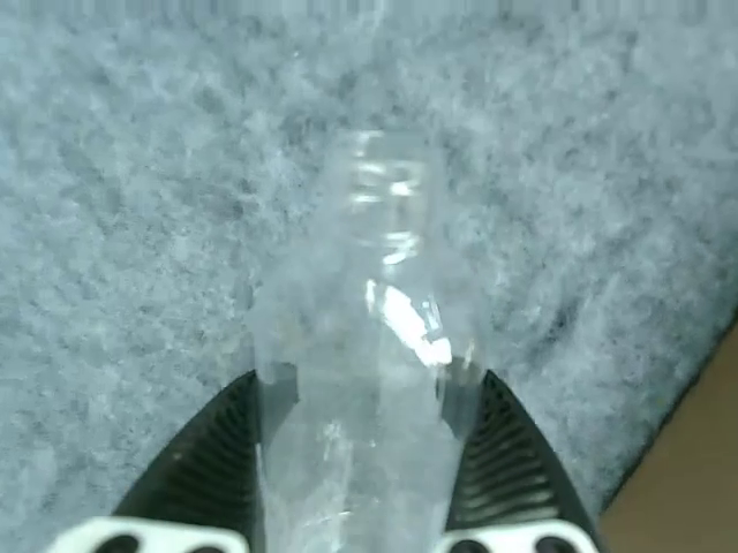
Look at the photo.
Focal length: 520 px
Prompt: If I'm looking through this camera, how far away is the spot at pixel (60, 212)?
A. 18.1 inches
B. 9.4 inches
C. 4.9 inches
D. 35.0 inches
Response: C. 4.9 inches

Prompt: If I'm looking through this camera, how far away is the spot at pixel (637, 192)?
A. 1.3 inches
B. 5.2 inches
C. 2.6 inches
D. 0.6 inches
Response: B. 5.2 inches

Prompt: If I'm looking through this camera, how far away is the spot at pixel (510, 467)?
A. 3.6 inches
B. 1.8 inches
C. 0.9 inches
Response: A. 3.6 inches

Prompt: If I'm looking through this camera, how far away is the spot at pixel (67, 108)?
A. 4.7 inches
B. 9.2 inches
Response: A. 4.7 inches

